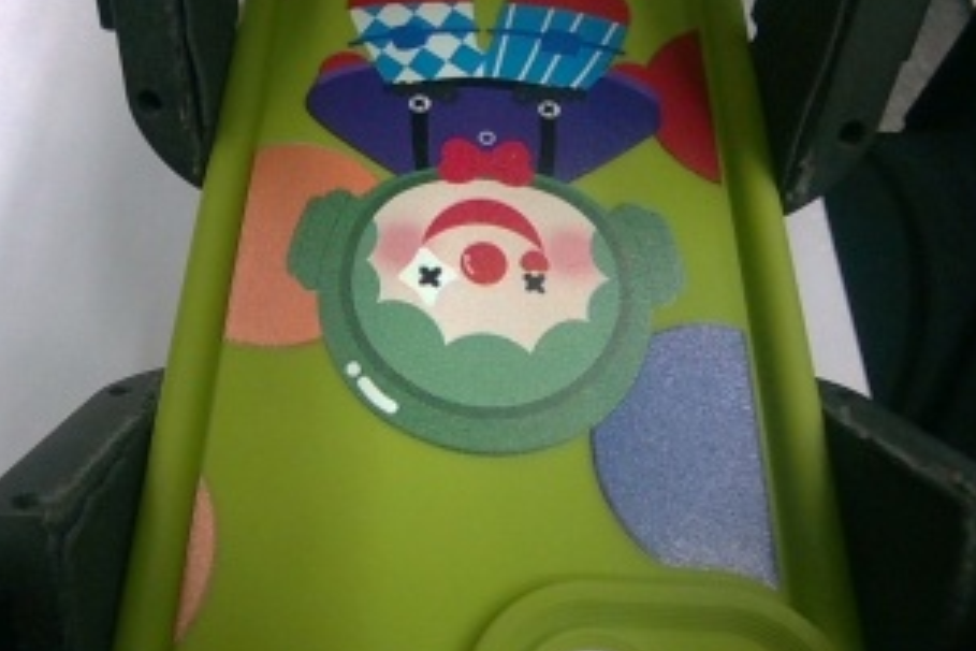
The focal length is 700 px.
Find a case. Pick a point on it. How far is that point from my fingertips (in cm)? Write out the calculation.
Where the fingertips would meet: pixel (465, 407), depth ≈ 11.4 cm
Case: pixel (449, 507), depth ≈ 6.9 cm
Ahead = object depth - fingertip depth = 6.9 - 11.4 = -4.5 cm
Right of the fingertips ≈ -0.5 cm
Down from the fingertips ≈ 0.7 cm
Total distance = √(ahead² + right² + down²) = √((-4.5)² + (-0.5)² + 0.7²) = 4.6 cm
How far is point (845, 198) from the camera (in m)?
0.287
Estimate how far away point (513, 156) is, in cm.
9.2
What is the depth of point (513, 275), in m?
0.079
